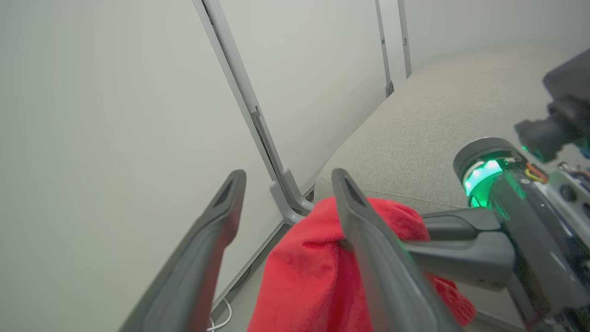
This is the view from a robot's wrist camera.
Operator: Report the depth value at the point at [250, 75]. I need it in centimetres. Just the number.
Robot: 70.7
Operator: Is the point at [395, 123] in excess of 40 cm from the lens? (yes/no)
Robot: Yes
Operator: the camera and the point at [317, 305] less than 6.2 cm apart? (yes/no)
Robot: No
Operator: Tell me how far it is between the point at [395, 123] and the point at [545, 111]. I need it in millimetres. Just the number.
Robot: 296
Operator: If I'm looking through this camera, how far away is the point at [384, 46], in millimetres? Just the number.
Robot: 1443
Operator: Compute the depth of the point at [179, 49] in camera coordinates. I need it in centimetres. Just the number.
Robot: 54.2
